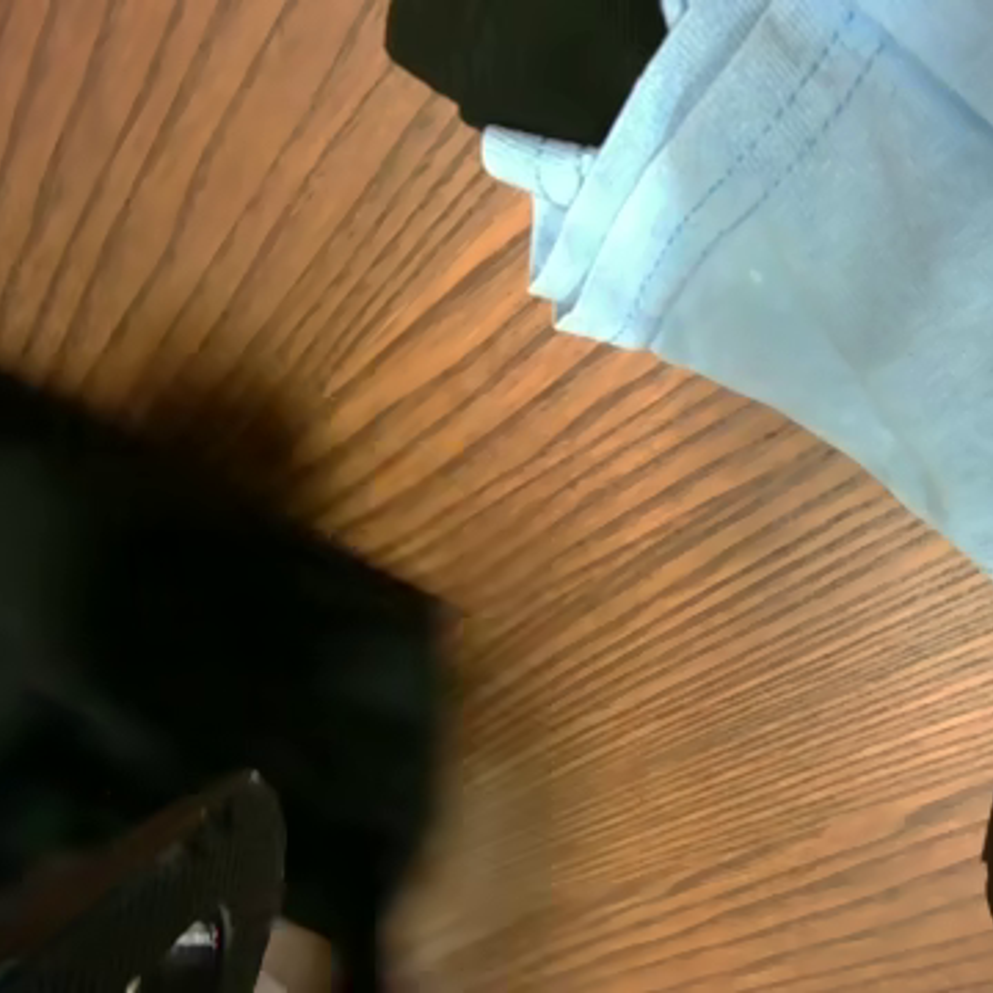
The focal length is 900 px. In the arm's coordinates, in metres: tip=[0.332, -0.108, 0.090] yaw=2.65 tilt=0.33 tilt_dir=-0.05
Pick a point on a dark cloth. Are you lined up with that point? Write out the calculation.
Dark cloth: at (533, 59)
Where the gripper would land: (783, 413)
Offset right in the picture ≈ -0.038 m
Offset up in the picture ≈ 0.064 m
Picture right, in the arm's axes = (cos(yaw), sin(yaw)) = (cos(2.65), sin(2.65)) = (-0.882, 0.472)
Picture up, in the arm's axes = (-sin(yaw), cos(yaw)) = (-0.472, -0.882)
Move = offset right × picture right + offset up × picture up = -0.038 × (-0.882, 0.472) + 0.064 × (-0.472, -0.882) = (0.003, -0.074) m
New position = tip + move = (0.332, -0.108) + (0.003, -0.074) = (0.335, -0.182) m
Length of the move = √(0.003² + (-0.074)²) = 0.074 m
Lined up (within 0.02 m)? 0.074 ≥ 0.02, so no
